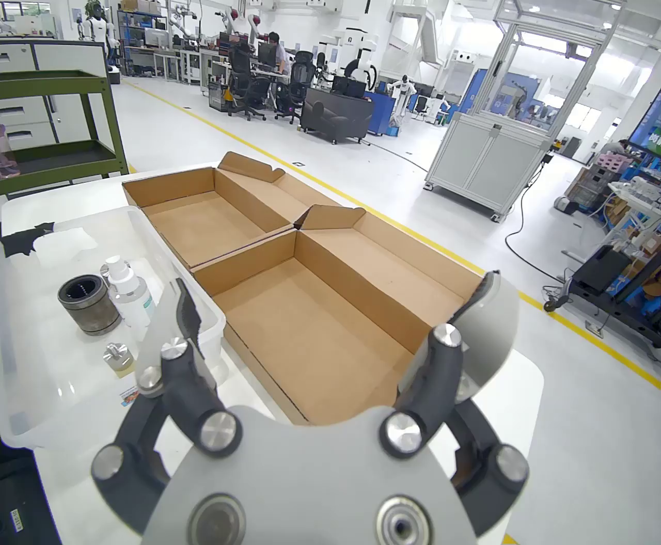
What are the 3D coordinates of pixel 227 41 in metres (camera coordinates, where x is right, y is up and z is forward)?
(-1.463, 3.366, 3.577)

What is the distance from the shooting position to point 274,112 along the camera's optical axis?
433.5cm

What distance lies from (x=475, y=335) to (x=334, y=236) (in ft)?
1.481

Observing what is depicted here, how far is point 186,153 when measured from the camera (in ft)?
7.601

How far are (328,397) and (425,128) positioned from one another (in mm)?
7148

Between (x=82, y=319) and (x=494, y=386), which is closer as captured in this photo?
(x=82, y=319)

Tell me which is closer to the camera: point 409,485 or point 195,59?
point 409,485

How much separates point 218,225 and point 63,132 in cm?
173.1

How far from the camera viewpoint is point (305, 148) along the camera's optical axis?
310.6cm

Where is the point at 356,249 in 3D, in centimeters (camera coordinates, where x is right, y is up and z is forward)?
(6.5, 2.6, 50.9)

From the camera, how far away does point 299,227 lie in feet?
1.609

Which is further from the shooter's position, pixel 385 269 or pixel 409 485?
pixel 385 269

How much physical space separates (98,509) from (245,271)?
12.92 inches

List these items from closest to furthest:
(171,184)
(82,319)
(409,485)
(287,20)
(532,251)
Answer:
(409,485)
(82,319)
(171,184)
(532,251)
(287,20)

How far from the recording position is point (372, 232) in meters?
0.622

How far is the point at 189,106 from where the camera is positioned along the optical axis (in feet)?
12.004

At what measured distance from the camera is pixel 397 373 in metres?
0.368

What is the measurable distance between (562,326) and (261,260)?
1964 mm

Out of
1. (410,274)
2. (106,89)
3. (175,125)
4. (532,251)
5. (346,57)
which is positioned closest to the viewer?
(410,274)

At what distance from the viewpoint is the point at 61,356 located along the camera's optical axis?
0.976ft

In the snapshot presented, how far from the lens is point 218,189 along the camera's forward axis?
25.40 inches

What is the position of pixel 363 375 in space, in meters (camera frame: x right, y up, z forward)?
(0.056, -0.165, 0.355)

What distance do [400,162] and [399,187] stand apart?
98.2 centimetres
